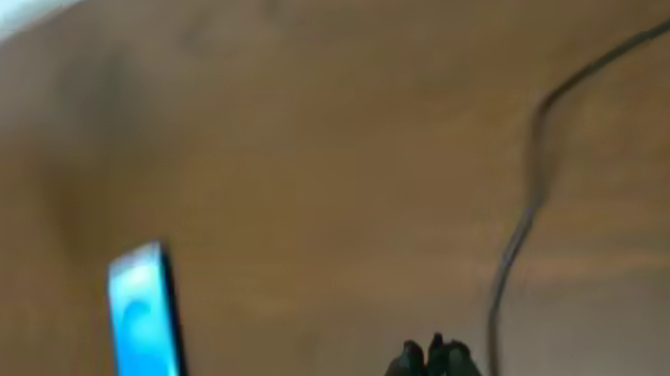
camera depth of the spot at pixel column 48, row 132: 659 mm
the spot at pixel column 254, row 59 camera range: 495 mm
lens-to-spot at pixel column 535, row 41 distance: 354 mm
depth at the spot at pixel column 85, row 175: 610 mm
the spot at pixel column 331, row 138 camera range: 438 mm
